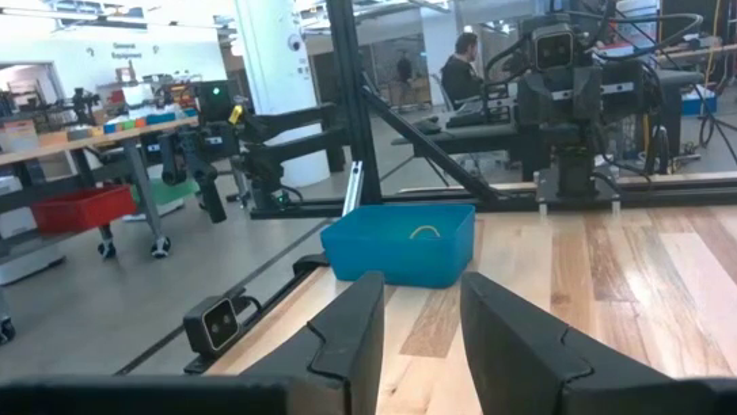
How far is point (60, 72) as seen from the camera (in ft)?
13.678

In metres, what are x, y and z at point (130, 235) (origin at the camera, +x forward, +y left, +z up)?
(4.075, 2.155, -0.254)

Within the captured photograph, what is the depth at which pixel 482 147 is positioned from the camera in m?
1.220

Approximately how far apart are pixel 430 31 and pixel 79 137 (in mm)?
3017

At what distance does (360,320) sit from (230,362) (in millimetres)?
422

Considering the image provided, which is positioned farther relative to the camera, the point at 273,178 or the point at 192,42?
the point at 192,42

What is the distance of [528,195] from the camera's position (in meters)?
0.738

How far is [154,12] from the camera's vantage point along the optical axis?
14.767ft

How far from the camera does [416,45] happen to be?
421.0 cm

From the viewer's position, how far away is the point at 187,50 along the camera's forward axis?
469.3 cm

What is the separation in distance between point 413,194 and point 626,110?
1.390 ft

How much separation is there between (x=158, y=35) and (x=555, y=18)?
4.853m

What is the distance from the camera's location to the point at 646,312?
413mm

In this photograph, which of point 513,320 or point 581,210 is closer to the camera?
point 513,320

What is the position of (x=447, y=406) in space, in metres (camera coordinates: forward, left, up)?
(0.343, -0.062, -0.156)

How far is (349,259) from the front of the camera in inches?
21.87

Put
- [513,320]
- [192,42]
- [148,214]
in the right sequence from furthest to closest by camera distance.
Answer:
[192,42] > [148,214] > [513,320]

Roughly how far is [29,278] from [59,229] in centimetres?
65.3

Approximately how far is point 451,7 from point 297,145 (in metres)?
3.816

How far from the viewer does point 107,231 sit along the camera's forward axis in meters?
3.664

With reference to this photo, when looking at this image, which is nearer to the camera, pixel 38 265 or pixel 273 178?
pixel 273 178

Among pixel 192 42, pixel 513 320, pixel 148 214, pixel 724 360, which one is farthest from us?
pixel 192 42

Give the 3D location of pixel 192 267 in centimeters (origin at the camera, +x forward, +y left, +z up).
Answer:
(306.4, 120.6, -41.5)
